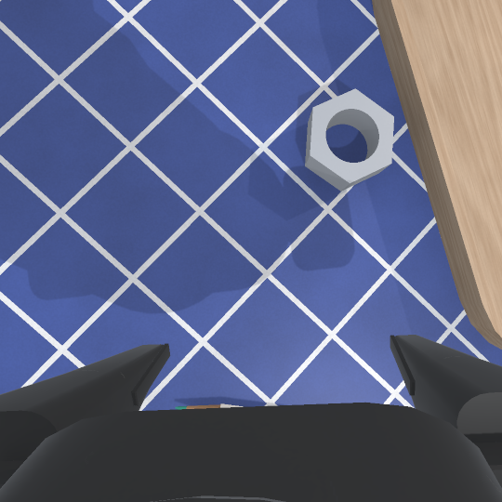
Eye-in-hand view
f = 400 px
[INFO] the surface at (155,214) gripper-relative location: Left by 5.2 centimeters, up by 3.1 centimeters, forward by 5.0 centimeters.
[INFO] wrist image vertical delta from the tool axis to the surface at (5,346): Down by 1.5 centimeters.
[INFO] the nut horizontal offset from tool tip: Right by 3.0 centimeters.
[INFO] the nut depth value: 16.1 centimeters.
